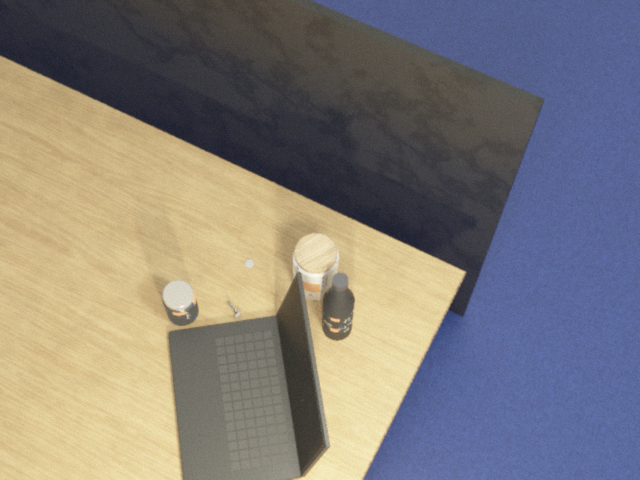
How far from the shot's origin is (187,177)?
7.092 feet

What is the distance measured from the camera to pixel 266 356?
1976 millimetres

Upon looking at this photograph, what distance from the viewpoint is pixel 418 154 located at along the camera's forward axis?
2121 mm

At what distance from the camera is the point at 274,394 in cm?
194.3

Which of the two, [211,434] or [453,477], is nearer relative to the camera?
[211,434]

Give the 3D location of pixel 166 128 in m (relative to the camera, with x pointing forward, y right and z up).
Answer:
(2.608, -0.394, 0.286)

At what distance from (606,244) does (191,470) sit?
1436 mm

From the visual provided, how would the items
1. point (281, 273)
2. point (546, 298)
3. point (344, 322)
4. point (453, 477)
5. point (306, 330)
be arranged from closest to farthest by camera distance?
point (306, 330)
point (344, 322)
point (281, 273)
point (453, 477)
point (546, 298)

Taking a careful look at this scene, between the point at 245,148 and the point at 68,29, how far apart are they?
0.504 metres

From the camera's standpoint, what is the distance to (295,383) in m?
1.883

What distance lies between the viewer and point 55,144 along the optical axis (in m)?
2.194

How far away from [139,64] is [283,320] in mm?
797

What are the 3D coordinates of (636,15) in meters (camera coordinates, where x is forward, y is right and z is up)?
(3.138, 0.978, 0.694)

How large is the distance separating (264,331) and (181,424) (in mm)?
241

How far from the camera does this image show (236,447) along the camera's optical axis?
6.222 ft

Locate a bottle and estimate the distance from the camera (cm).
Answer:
[338,309], 186.9 cm

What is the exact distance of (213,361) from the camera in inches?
77.58

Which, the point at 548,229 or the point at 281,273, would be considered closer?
the point at 281,273
